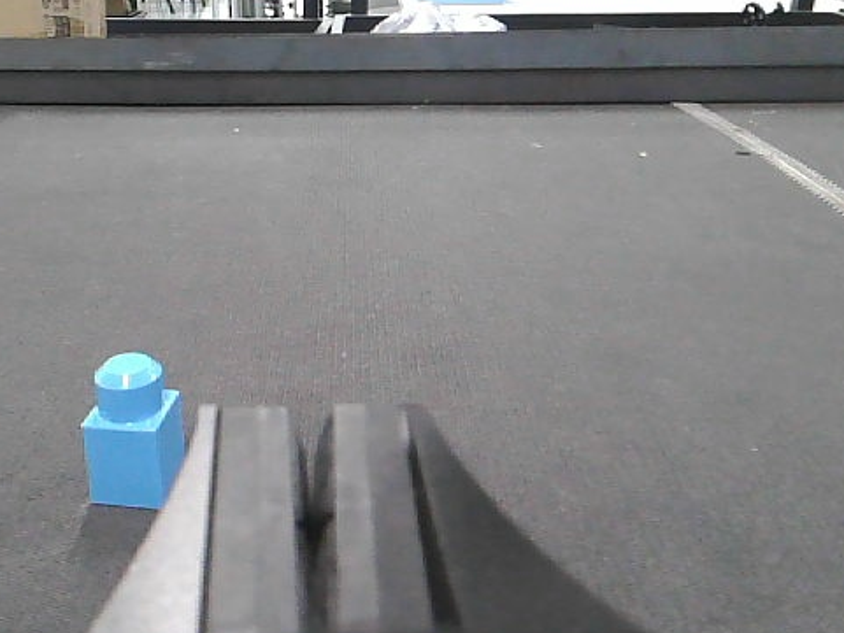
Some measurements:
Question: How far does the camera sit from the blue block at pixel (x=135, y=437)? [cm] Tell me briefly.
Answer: The blue block at pixel (x=135, y=437) sits 35.6 centimetres from the camera.

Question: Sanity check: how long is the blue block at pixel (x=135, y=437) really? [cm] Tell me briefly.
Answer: The longest visible dimension of the blue block at pixel (x=135, y=437) is 6.4 centimetres.

